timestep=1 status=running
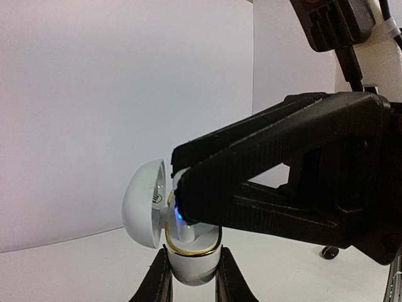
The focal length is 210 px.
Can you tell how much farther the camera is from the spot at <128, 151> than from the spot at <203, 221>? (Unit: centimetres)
Approx. 55.6 centimetres.

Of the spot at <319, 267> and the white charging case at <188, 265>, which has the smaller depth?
The white charging case at <188, 265>.

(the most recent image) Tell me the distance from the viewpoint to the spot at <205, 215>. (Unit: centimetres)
Approx. 6.3 centimetres.

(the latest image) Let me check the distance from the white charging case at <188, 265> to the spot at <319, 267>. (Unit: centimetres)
Approx. 55.0 centimetres.

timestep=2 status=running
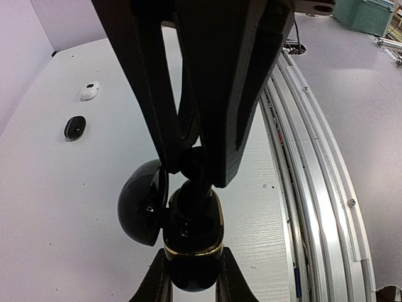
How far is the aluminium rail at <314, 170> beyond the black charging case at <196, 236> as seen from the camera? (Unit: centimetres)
Approx. 22.3 centimetres.

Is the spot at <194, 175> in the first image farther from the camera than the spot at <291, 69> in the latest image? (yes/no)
No.

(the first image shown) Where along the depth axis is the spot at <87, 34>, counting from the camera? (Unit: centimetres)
Approx. 46.2 centimetres.

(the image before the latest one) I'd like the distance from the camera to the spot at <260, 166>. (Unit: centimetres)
Approx. 6.1 centimetres.

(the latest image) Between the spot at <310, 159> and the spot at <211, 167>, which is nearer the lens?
The spot at <211, 167>.

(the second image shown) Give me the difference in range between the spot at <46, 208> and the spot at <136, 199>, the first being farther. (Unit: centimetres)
Approx. 23.8 centimetres.

